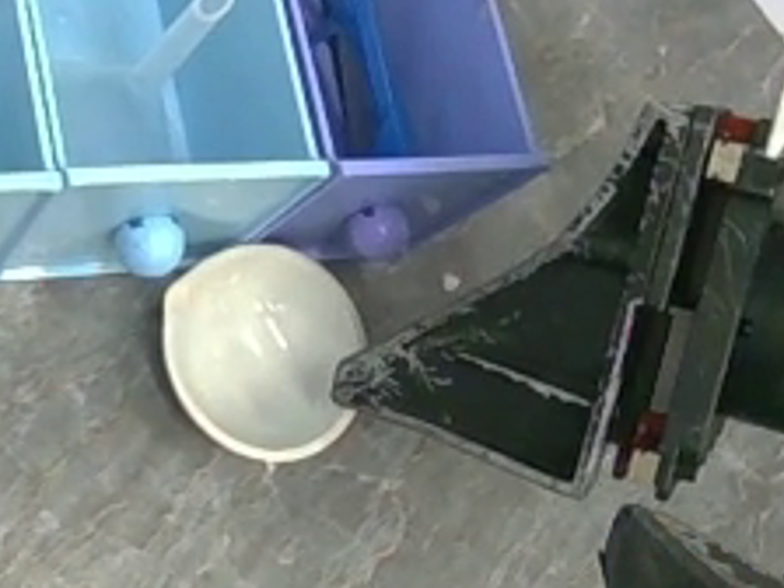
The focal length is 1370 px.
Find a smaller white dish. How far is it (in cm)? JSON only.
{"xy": [257, 327], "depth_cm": 41.0}
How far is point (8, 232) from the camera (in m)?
0.355
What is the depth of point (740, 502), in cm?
49.8
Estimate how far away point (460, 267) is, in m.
0.471
